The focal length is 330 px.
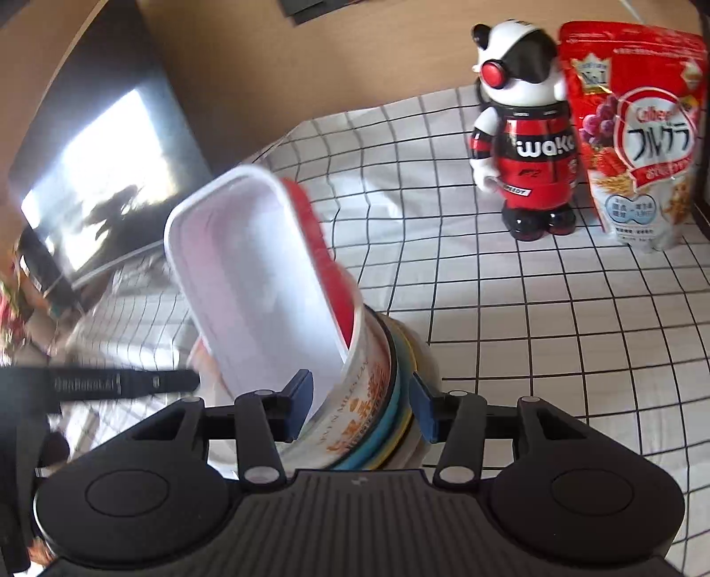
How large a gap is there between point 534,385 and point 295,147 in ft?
1.402

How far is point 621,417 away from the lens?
0.190m

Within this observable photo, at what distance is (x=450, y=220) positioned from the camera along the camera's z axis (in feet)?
1.341

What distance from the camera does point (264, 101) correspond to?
408 mm

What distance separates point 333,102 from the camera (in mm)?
392

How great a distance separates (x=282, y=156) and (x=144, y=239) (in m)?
0.307

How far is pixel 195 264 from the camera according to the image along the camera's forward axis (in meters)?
0.206

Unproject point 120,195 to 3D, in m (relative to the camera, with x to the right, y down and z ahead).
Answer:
(-0.420, -0.178, 0.446)

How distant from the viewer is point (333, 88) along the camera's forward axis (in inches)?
14.82

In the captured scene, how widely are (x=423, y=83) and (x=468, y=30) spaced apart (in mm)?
95

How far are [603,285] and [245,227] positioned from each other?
33.2 cm

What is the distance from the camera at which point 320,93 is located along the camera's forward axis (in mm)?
386

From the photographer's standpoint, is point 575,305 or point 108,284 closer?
point 575,305

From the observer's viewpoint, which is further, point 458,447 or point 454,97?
point 454,97

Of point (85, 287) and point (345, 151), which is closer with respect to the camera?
point (345, 151)

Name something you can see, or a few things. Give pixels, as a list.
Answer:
- cereal bag (643, 133)

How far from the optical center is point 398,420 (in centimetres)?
19.0

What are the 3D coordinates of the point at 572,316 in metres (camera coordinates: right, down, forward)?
(0.201, 0.018, 0.269)
